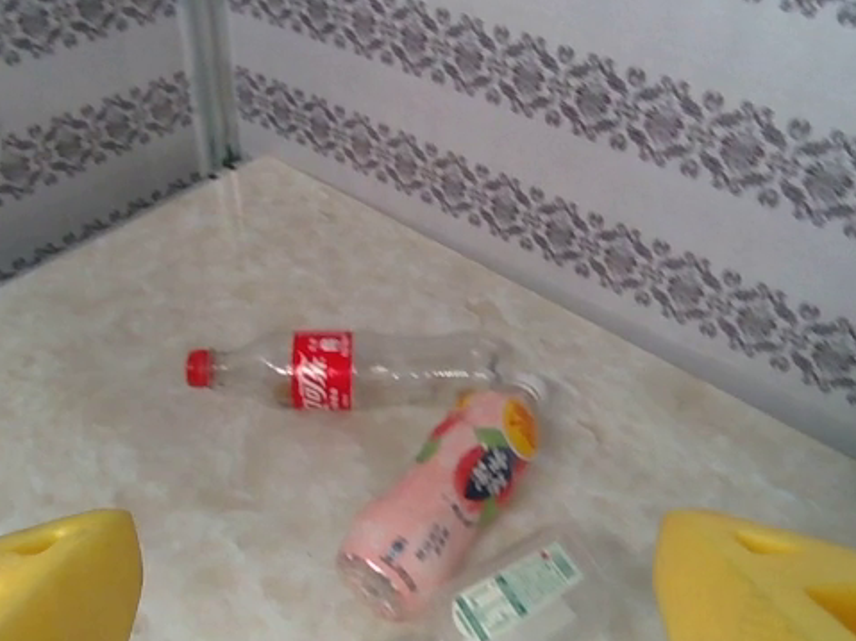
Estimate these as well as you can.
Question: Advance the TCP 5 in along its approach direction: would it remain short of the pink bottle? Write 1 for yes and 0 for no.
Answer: 1

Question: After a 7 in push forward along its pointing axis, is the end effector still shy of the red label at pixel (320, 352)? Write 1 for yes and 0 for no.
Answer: 1

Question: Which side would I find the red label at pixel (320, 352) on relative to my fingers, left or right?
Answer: left

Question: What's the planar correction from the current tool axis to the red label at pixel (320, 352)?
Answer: left: 2.2 in and down: 8.2 in

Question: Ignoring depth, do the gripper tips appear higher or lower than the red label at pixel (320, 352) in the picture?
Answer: lower

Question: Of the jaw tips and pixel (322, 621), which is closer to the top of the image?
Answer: the jaw tips

